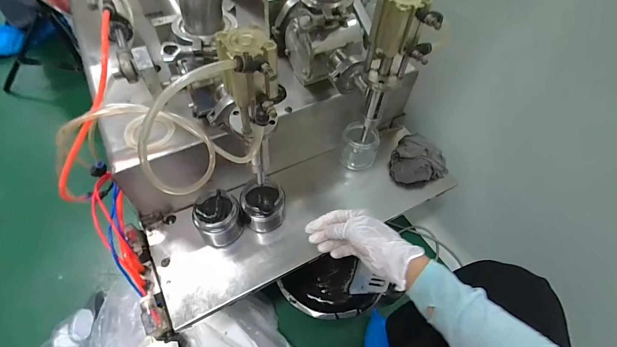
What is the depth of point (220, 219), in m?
0.46
